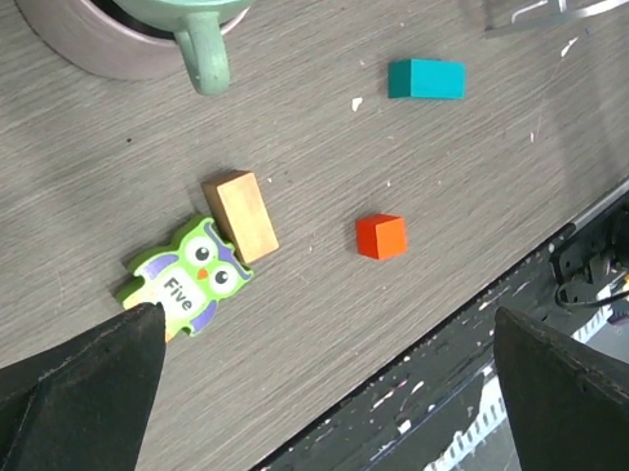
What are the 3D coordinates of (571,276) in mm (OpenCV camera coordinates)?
(247, 40, 524)

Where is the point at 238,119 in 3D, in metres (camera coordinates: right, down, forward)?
(-0.046, -0.071, 0.345)

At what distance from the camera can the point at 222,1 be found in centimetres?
19.1

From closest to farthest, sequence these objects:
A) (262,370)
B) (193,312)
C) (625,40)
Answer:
(193,312)
(262,370)
(625,40)

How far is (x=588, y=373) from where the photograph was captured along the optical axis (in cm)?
9.2

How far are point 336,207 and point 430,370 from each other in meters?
0.169

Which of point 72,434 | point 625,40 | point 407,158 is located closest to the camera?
point 72,434

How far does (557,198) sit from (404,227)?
0.180 meters

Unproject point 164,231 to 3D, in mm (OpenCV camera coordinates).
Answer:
(-87, -2, 331)

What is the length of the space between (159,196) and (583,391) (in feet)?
0.905

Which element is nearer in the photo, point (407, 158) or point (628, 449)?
point (628, 449)

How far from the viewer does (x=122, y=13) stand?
0.733 ft

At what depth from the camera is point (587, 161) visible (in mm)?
524

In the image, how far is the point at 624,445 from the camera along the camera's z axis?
0.079 metres

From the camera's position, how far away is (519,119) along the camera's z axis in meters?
0.468

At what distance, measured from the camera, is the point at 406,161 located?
0.414m

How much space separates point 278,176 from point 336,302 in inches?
4.01

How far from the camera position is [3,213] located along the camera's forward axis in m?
0.289

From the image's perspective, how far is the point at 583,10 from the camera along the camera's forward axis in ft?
1.169

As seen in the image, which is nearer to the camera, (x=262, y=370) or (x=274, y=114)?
(x=274, y=114)

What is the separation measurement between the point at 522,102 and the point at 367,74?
161 millimetres

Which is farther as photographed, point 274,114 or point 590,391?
point 274,114

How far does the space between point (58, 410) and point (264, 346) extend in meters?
0.287
